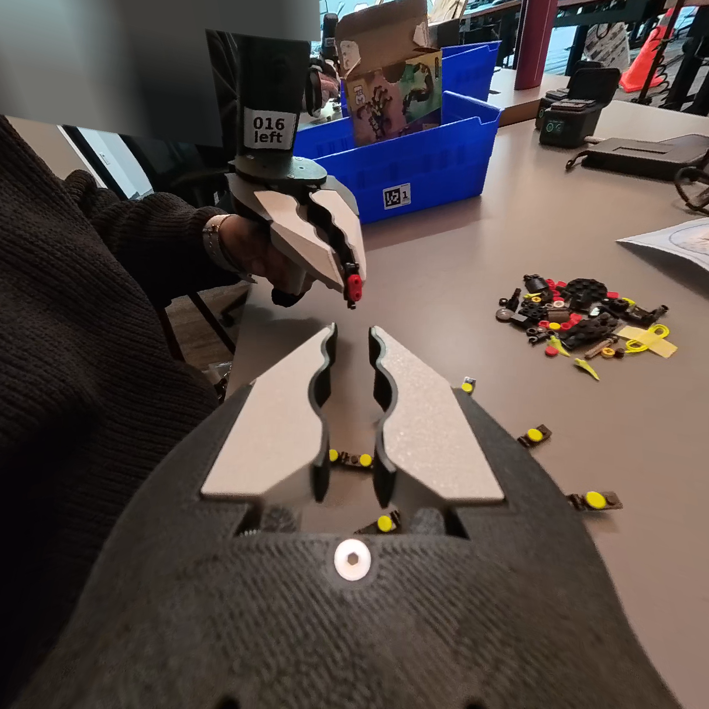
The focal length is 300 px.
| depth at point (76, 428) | 17.6 centimeters |
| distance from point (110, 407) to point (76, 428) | 2.9 centimeters |
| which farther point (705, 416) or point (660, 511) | Point (705, 416) |
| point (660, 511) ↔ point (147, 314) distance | 37.4 centimeters |
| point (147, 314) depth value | 25.4 centimeters |
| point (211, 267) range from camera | 33.3 centimeters |
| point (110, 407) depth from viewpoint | 20.4 centimeters |
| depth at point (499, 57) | 332.2 centimeters |
